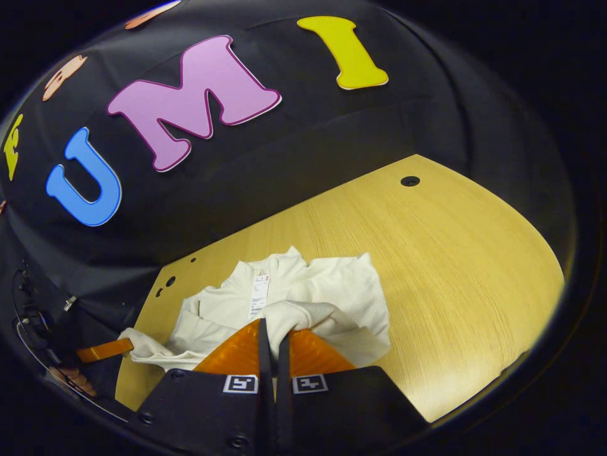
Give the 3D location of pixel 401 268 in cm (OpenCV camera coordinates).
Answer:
(16.7, 7.3, 30.8)

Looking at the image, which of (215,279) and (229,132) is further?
(215,279)

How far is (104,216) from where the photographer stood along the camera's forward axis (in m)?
0.393

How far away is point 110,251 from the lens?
48.9 cm

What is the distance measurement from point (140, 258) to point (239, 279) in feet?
1.571

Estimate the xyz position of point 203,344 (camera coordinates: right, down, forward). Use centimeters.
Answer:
(-18.1, 25.7, 29.3)

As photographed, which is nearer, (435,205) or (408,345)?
(408,345)

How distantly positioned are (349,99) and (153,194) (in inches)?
23.49

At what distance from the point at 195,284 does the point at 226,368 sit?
1.719 feet

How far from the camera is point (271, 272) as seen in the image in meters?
0.412

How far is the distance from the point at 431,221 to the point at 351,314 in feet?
0.848

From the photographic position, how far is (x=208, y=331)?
320 mm

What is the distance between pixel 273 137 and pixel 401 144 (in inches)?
16.20

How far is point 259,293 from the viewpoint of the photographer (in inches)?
14.90

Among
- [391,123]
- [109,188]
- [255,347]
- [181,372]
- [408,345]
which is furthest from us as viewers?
[391,123]

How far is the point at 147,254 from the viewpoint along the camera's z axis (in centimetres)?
56.8

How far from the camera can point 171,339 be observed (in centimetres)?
31.6

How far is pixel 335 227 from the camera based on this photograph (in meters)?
0.467

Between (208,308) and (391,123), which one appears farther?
(391,123)

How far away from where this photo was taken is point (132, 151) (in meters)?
0.322

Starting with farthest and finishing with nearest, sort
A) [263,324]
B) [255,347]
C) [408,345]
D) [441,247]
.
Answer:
[441,247] → [408,345] → [263,324] → [255,347]

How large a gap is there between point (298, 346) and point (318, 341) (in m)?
0.014

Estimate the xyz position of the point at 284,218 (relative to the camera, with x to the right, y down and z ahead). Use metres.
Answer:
(-0.053, -0.032, 0.583)
